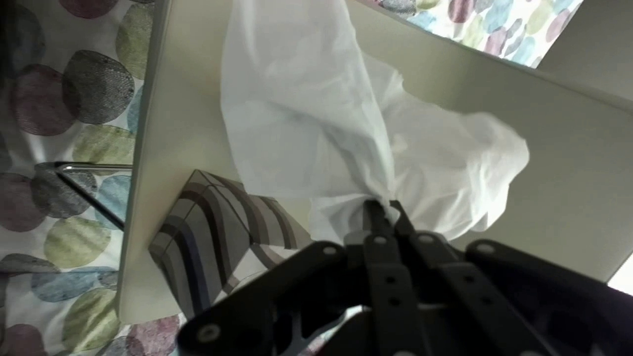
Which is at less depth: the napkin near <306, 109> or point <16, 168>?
The napkin near <306, 109> is closest.
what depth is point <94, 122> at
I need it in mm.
The depth is 719 mm.
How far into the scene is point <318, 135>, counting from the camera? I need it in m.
0.165 m.
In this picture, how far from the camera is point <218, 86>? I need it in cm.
37.1 cm from the camera.
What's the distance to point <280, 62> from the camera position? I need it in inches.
That's 6.3 in.
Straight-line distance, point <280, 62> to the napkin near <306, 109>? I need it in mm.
Somewhere around 24 mm.
